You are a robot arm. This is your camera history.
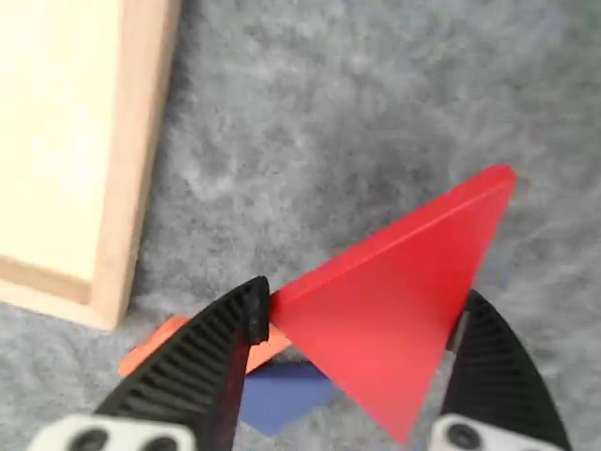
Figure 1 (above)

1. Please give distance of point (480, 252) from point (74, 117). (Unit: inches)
approximately 4.3 in
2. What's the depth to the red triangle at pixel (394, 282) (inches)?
approximately 4.2 in
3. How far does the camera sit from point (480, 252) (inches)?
approximately 4.0 in
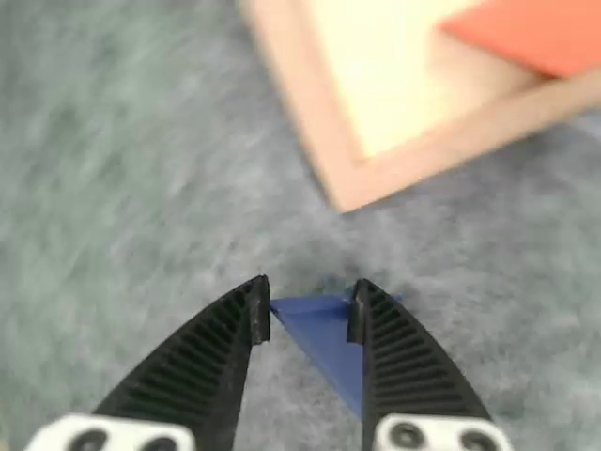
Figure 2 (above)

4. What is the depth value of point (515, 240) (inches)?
approximately 5.2 in
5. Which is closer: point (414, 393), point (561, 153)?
point (414, 393)
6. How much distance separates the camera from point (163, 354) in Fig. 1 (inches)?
approximately 3.4 in
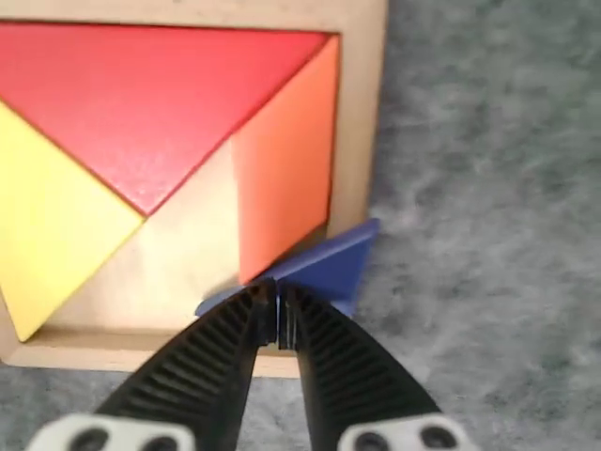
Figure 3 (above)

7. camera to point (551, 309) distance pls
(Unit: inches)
approximately 5.7 in
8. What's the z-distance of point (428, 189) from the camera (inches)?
approximately 4.8 in
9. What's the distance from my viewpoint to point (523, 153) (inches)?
approximately 4.6 in
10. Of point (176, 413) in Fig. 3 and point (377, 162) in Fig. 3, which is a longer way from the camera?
point (377, 162) in Fig. 3
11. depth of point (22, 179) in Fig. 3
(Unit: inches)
approximately 4.5 in
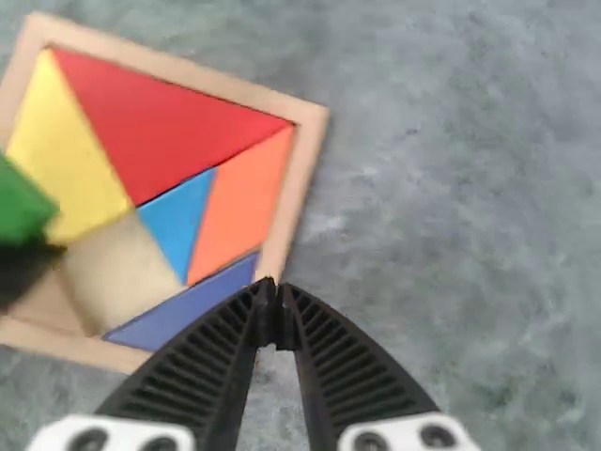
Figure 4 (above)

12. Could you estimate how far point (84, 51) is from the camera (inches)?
approximately 6.4 in
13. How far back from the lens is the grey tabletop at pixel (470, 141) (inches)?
approximately 7.4 in
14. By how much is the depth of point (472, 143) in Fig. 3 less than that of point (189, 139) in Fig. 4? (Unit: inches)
1.9 in
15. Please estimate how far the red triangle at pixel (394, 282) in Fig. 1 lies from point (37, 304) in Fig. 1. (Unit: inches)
approximately 4.7 in
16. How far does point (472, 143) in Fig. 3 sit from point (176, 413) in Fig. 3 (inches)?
approximately 3.9 in
